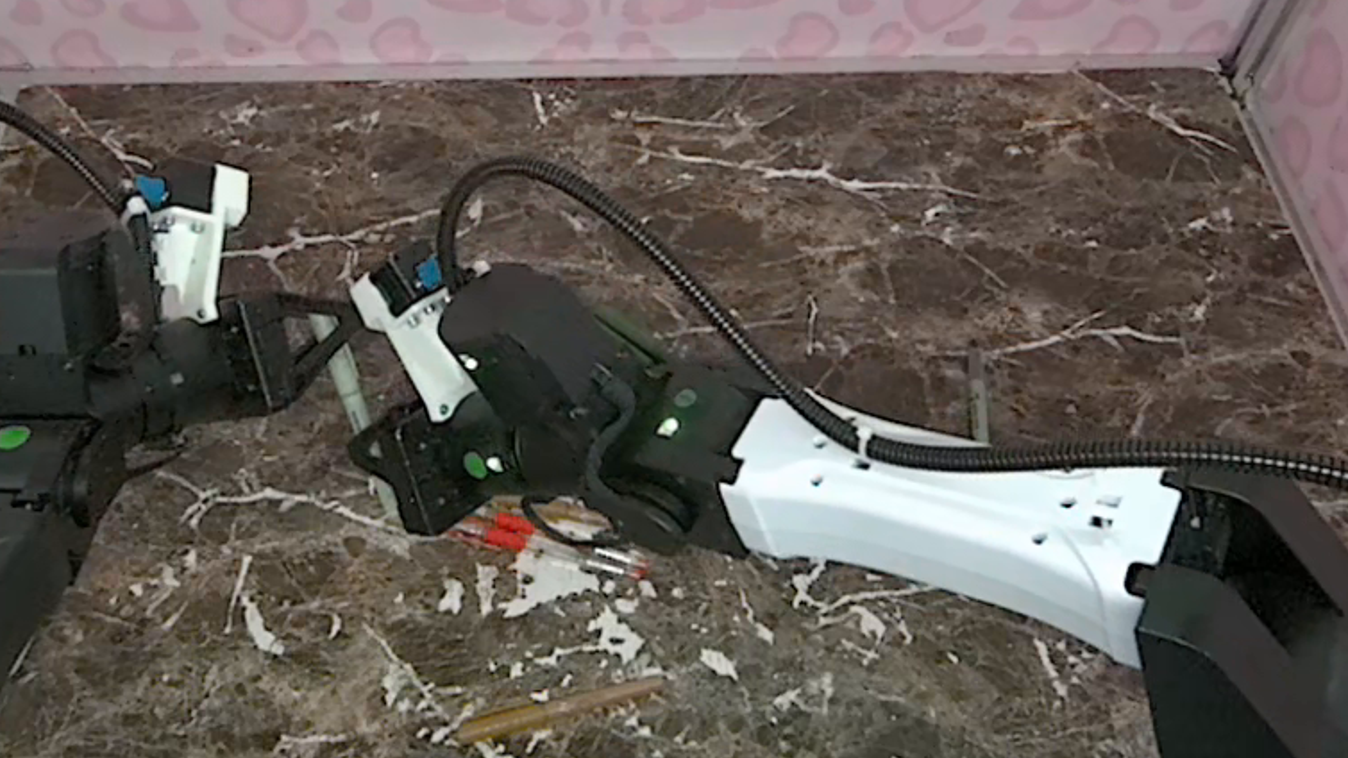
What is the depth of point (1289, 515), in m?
0.49
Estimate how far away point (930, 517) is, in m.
0.53
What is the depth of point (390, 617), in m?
0.91
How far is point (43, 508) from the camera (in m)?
0.57
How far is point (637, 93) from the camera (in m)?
1.22
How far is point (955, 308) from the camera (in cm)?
106.6
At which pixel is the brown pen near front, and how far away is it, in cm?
(478, 728), 85.7 cm
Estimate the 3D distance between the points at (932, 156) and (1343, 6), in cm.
36.9
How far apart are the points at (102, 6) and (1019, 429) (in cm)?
85.6
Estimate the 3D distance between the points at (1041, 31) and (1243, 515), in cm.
84.4
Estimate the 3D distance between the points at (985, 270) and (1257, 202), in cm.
25.4
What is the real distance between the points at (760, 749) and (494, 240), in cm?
44.4
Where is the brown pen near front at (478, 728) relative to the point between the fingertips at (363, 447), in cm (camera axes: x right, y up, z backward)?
6.7, -18.9, -4.6
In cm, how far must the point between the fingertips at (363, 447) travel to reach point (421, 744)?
20.6
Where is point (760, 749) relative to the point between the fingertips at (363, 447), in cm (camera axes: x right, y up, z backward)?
24.7, -20.0, -4.0
